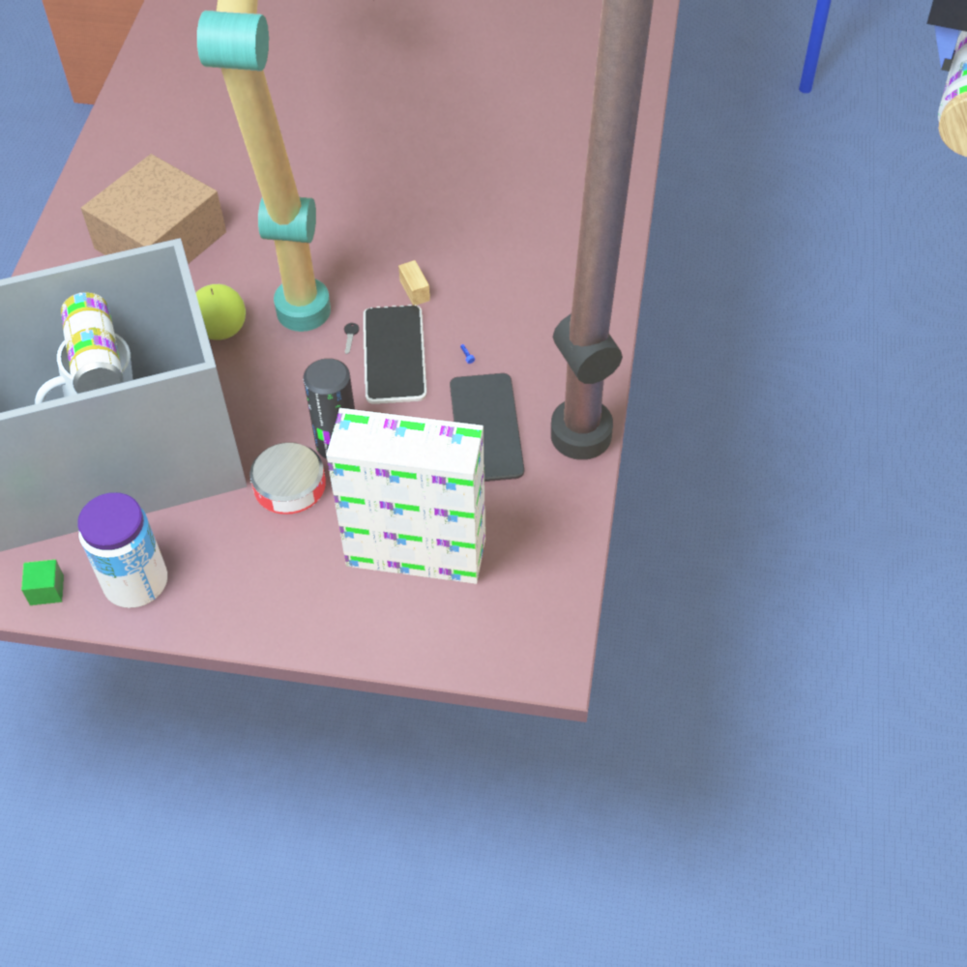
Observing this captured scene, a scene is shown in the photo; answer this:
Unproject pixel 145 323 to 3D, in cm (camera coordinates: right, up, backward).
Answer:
(-40.1, 19.0, -167.1)

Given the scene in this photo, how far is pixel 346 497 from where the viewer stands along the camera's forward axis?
148.3 centimetres

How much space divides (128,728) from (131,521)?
32.25 inches

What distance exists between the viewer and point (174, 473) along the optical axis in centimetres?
160.3

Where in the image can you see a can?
(90, 342)

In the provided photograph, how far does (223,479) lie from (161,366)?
195 millimetres

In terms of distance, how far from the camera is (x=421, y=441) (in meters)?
1.433

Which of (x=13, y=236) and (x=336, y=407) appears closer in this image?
(x=336, y=407)

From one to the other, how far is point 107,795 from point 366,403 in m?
0.818

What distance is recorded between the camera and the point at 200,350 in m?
1.736

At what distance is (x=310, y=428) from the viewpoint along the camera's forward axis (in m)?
1.714

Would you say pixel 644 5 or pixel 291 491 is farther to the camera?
pixel 291 491

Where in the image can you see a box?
(155, 211)

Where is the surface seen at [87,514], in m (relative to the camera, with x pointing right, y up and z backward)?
(-0.418, -0.033, -1.486)

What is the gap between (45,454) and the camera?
4.954 ft

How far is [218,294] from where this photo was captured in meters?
1.756

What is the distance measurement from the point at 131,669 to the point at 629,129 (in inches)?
52.93

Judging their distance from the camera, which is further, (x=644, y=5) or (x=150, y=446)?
(x=150, y=446)

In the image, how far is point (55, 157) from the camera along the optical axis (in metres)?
2.966
